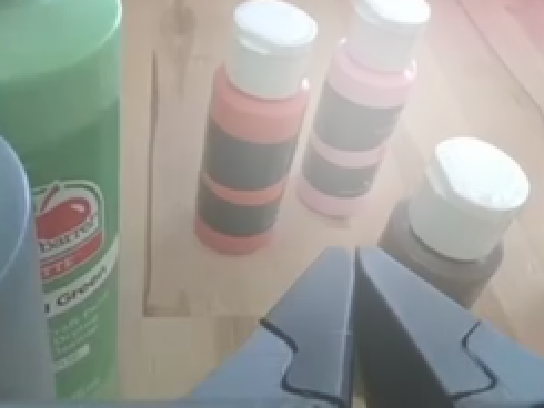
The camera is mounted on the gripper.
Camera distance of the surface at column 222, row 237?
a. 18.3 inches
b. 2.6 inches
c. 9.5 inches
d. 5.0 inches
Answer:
c
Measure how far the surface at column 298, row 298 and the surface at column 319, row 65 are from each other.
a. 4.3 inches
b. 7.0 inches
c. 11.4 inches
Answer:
c
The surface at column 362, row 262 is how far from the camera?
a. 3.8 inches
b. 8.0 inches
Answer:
a
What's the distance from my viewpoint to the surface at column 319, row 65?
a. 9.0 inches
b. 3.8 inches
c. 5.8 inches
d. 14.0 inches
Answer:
d
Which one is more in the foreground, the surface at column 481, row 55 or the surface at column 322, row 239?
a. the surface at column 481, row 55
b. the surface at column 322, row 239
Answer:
b
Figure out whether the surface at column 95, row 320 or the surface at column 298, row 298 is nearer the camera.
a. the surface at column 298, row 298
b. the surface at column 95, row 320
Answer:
a
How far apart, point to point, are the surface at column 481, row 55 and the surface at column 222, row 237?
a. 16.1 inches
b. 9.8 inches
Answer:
b
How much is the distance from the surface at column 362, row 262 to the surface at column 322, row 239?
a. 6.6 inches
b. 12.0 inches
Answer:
a
